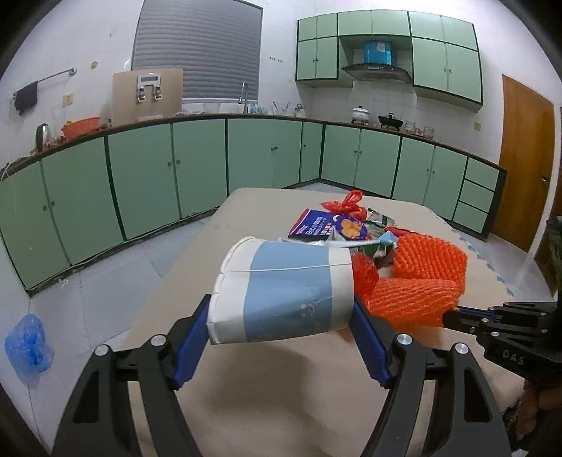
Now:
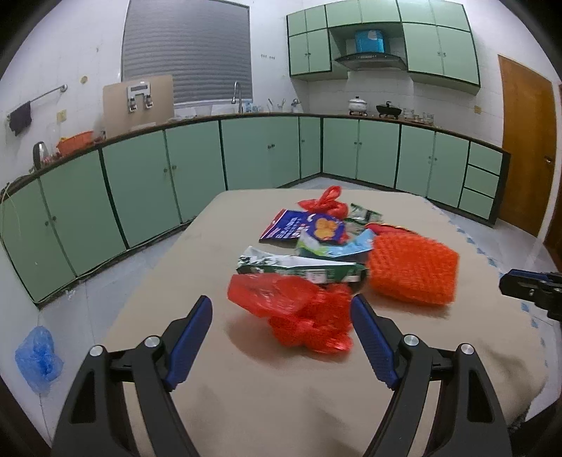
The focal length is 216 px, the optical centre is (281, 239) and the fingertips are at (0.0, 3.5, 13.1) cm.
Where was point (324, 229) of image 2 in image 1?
[350, 228]
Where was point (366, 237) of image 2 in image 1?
[387, 238]
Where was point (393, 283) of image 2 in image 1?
[418, 276]
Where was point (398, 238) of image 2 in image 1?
[420, 239]
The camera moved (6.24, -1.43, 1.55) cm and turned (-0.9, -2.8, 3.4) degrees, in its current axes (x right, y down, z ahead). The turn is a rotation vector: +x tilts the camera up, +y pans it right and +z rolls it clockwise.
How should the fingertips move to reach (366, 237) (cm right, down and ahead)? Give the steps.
In image 1: (387, 238)
Lens distortion: too large to triangulate
Depth ≈ 28.4 cm
Right of the camera ≈ 11.9 cm
Down from the camera ≈ -0.2 cm
Offset = (right, down, depth) − fingertips = (11.9, -0.2, 28.4) − (0.0, 3.5, 13.1) = (11.9, -3.7, 15.3) cm
Is that point where the fingertips would close? no
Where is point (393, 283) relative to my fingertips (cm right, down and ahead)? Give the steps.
In image 1: (418, 276)
Lens distortion: too large to triangulate
Depth ≈ 19.9 cm
Right of the camera ≈ 11.7 cm
Down from the camera ≈ 4.5 cm
Offset = (right, down, depth) − fingertips = (11.7, 4.5, 19.9) − (0.0, 3.5, 13.1) = (11.7, 1.0, 6.8) cm
Is that point where the fingertips would close? no
